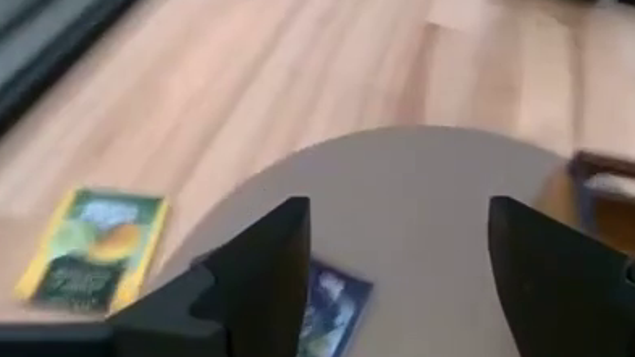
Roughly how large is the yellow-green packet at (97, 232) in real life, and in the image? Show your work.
Real span: about 7.4 cm
Edges: (70, 309), (113, 191)
Apparent span = sqrt((113 - 70)^2 + (309 - 191)^2) = 126 px
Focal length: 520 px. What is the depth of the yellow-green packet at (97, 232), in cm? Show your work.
Depth = focal length * real span / apparent span = 520 * 7.4 / 126 = 30.5 cm
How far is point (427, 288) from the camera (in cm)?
31.0
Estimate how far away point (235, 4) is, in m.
0.475
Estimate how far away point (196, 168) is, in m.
0.352
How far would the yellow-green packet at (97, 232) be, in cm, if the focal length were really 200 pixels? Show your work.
Depth = focal length * real span / apparent span = 200 * 7.4 / 126 = 11.7 cm
